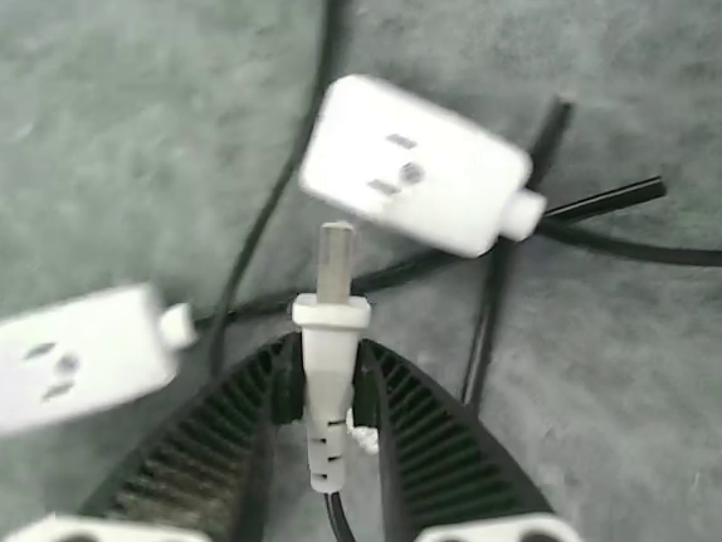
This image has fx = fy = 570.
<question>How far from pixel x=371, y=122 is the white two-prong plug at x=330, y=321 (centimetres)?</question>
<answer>4.9 centimetres</answer>
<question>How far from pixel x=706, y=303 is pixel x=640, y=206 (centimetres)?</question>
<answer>3.4 centimetres</answer>
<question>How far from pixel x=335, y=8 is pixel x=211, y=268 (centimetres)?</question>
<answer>7.9 centimetres</answer>
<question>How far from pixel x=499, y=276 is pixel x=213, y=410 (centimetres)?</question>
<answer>9.2 centimetres</answer>
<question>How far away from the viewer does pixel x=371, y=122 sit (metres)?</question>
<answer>0.132 metres</answer>
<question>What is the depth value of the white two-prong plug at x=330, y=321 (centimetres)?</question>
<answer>11.6 centimetres</answer>
